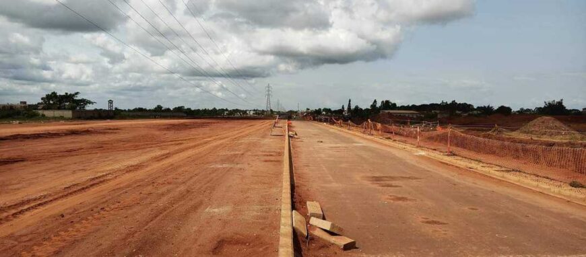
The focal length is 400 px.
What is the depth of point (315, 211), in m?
6.76
